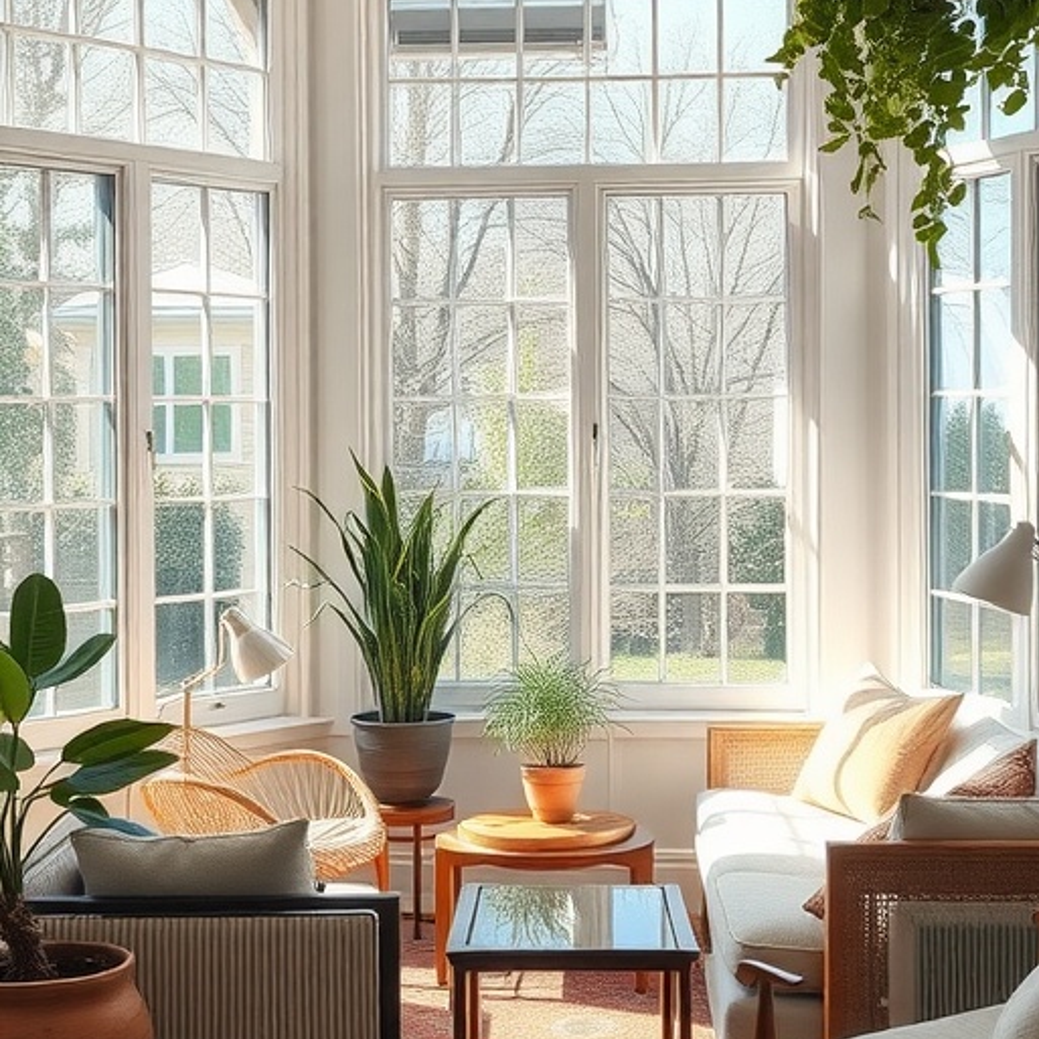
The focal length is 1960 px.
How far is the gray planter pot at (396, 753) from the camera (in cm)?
598.0
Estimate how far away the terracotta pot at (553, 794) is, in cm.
570.7
